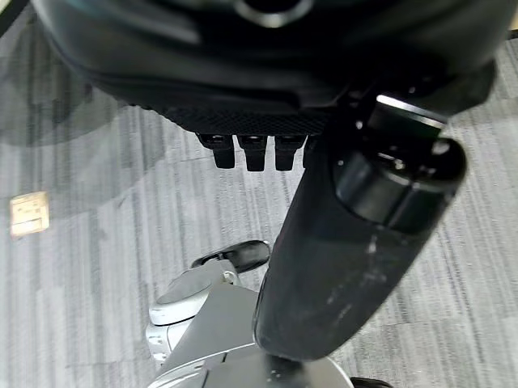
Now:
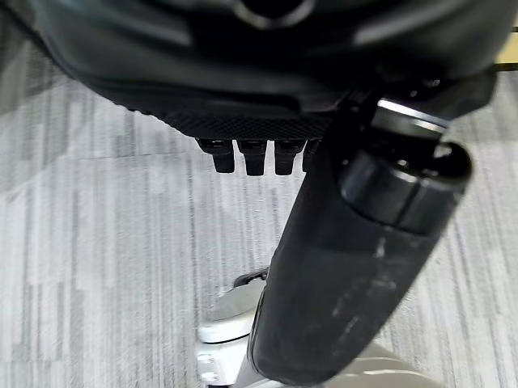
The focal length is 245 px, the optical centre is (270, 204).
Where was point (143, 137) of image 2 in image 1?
hidden
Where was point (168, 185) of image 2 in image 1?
[266, 177]
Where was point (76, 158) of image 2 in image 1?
[177, 161]
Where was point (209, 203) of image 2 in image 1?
hidden
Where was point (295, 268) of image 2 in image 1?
on the gripper
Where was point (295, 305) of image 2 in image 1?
on the gripper
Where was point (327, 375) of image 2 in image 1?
on the gripper
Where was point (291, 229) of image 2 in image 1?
on the gripper
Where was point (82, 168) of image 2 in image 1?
[184, 169]
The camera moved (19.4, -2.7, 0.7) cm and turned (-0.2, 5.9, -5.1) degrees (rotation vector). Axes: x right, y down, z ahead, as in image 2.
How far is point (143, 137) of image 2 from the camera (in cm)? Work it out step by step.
In image 1: hidden, so can't triangulate
Depth by eye ≈ 66.0 cm
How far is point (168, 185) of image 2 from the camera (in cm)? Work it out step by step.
In image 1: (266, 177)
Lens distortion: small
Corrected for the turn = (266, 177) rotated by (0.2, -5.9, 5.1) degrees = (243, 175)
Shift in x = 243 − 168 = 75 px
Pixels from centre = 243 − 270 = -27 px
Depth = (focal length × move right − pixels from centre × move ahead) ÷ shift = (245 × 19.4 − (-27) × 0.7) ÷ 75 = (4753 − (-18.9)) ÷ 75 = 4771.9 ÷ 75 = 63.6 cm
